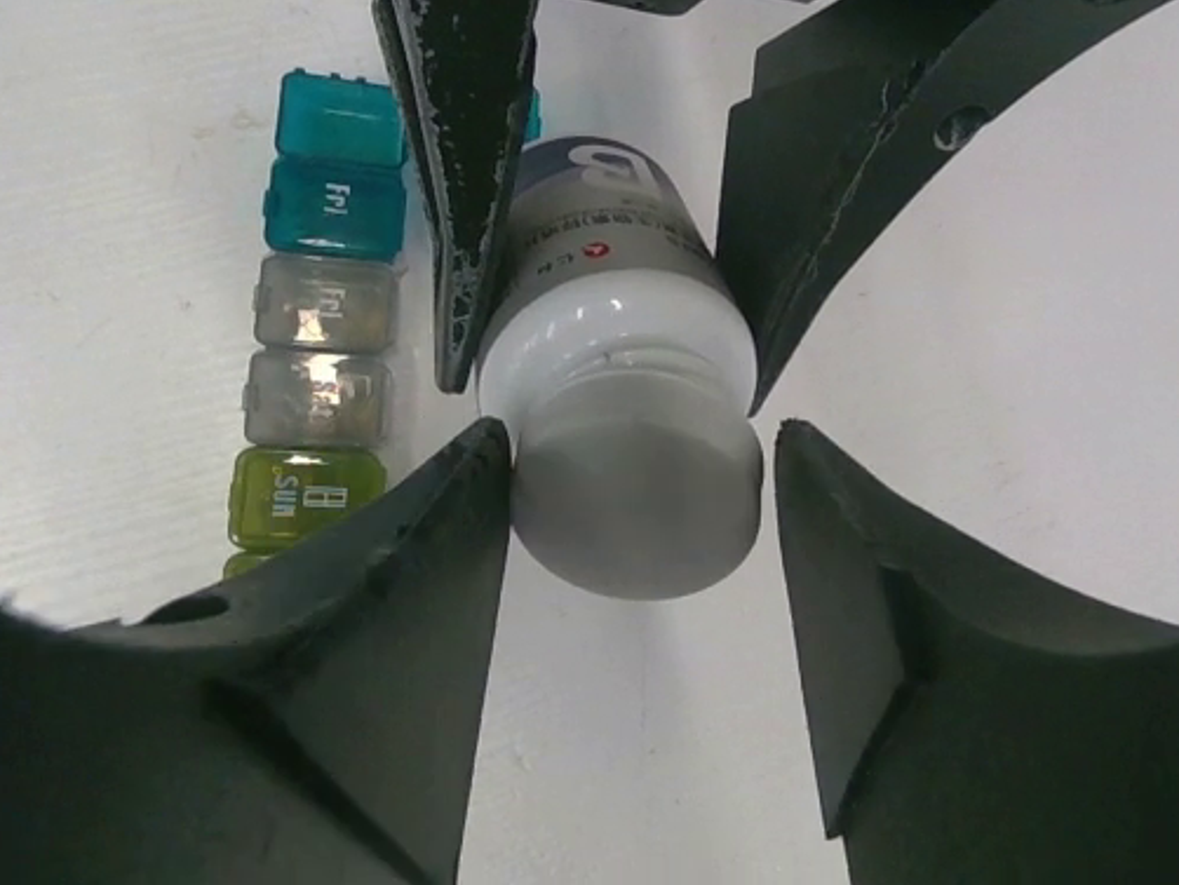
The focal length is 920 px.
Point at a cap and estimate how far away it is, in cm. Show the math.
Position in the image: (637, 463)
Edges: (516, 473), (759, 494)
Span in the image = sqrt((759 - 516)^2 + (494 - 473)^2) = 244 px
True span ≈ 3.8 cm
Distance = focal length * true span / span in the image = 920 * 3.8 / 244 = 14.3 cm
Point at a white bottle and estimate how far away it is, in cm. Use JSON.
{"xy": [616, 365], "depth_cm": 14.3}
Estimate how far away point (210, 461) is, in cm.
27.7
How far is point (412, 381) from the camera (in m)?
0.297
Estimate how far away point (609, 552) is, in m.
0.143
